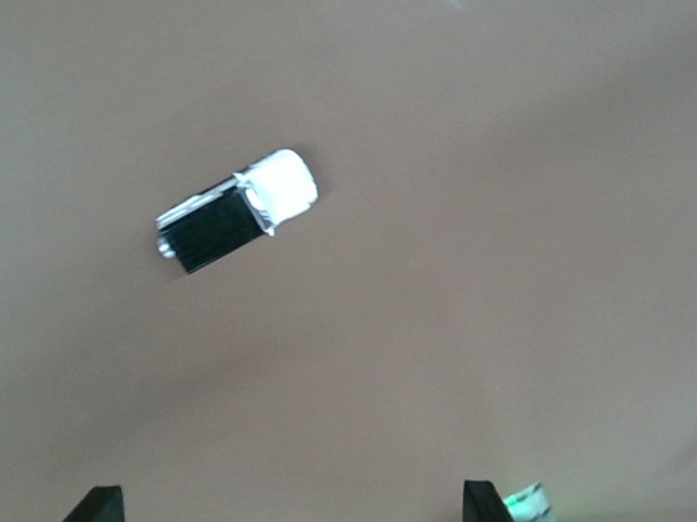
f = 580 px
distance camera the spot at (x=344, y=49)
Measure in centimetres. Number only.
46.1

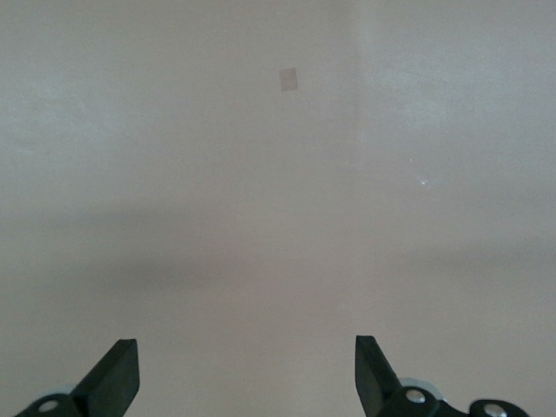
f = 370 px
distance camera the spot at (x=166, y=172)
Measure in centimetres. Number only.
53.2

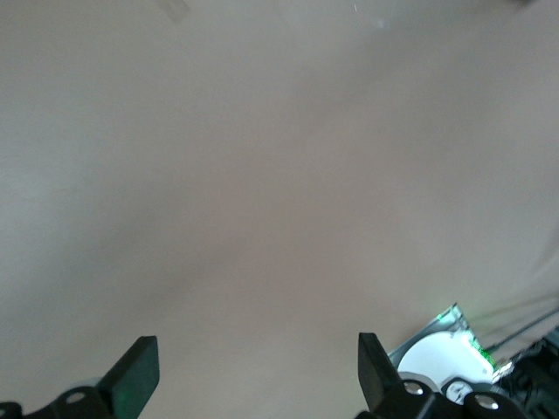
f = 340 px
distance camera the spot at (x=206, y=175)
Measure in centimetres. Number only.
42.8

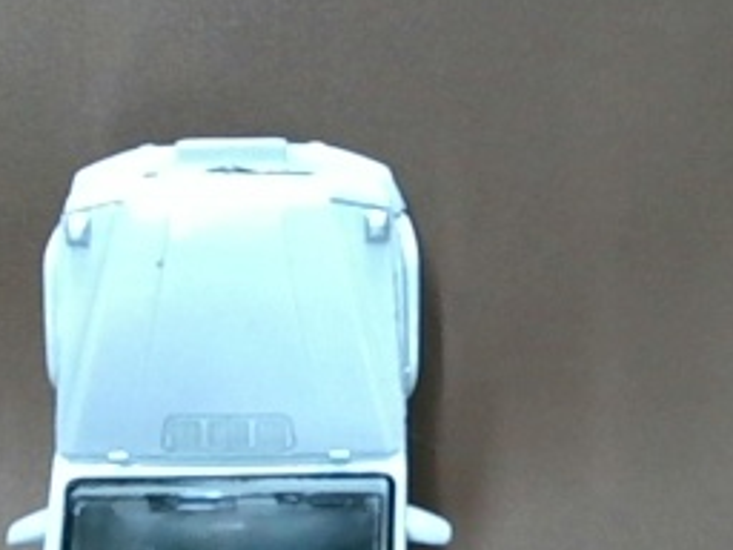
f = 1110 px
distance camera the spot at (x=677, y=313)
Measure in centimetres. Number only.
17.4

